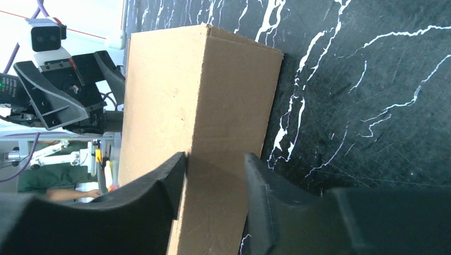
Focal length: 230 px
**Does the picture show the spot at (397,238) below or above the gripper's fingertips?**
Below.

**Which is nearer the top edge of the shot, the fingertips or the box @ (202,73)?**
The box @ (202,73).

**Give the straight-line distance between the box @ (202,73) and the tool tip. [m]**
0.053 m.

